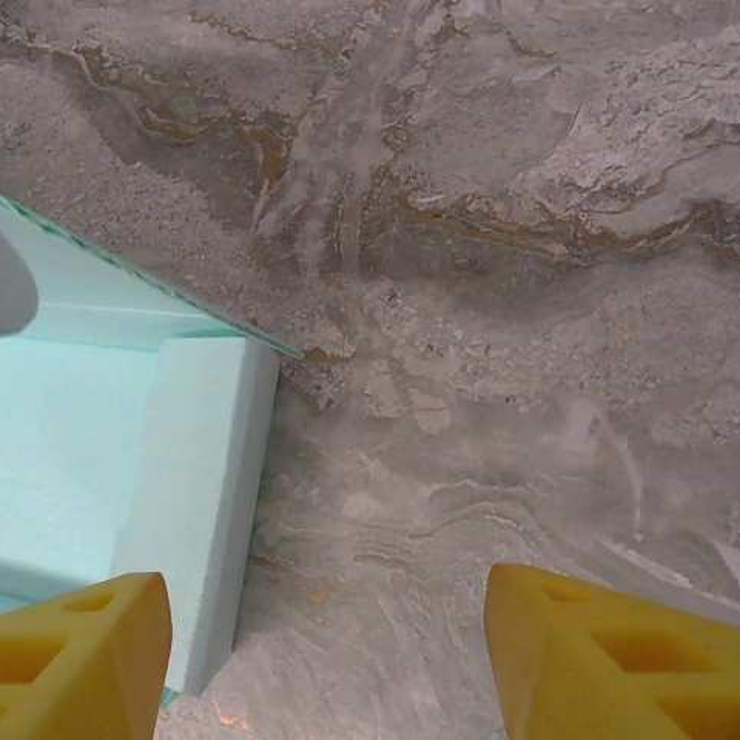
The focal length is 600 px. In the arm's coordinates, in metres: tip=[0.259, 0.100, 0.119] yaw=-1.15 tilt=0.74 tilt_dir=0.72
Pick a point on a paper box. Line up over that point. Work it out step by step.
Paper box: pixel (13, 470)
Going straight down, the gripper lands at: (412, 562)
Error right in the picture: about -0.151 m
Error up in the picture: about 0.034 m
Picture right, in the arm's axes = (cos(yaw), sin(yaw)) = (cos(-1.15), sin(-1.15)) = (0.408, -0.913)
Picture up, in the arm's axes = (-sin(yaw), cos(yaw)) = (0.913, 0.408)
Move = error right * picture right + error up * picture up = -0.151 * (0.408, -0.913) + 0.034 * (0.913, 0.408) = (-0.031, 0.152) m
Goal = tip + move = (0.259, 0.100) + (-0.031, 0.152) = (0.228, 0.252) m
Distance to move = sqrt((-0.031)^2 + 0.152^2) = 0.155 m
Lined up before moving (within 0.02 m)? 0.155 >= 0.02, so no
